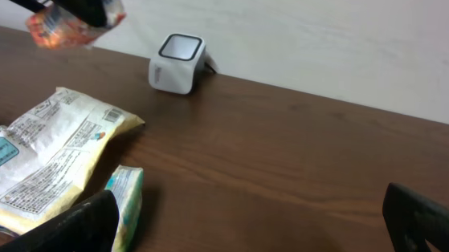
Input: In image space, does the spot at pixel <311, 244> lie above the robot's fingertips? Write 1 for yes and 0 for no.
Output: 0
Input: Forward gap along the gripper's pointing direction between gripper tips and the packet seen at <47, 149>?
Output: 17.4 cm
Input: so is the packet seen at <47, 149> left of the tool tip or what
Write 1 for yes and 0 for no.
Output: 1
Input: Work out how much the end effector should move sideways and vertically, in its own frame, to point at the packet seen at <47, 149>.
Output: left by 22.2 cm and down by 8.2 cm
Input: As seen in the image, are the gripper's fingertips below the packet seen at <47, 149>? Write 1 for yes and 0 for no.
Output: 1
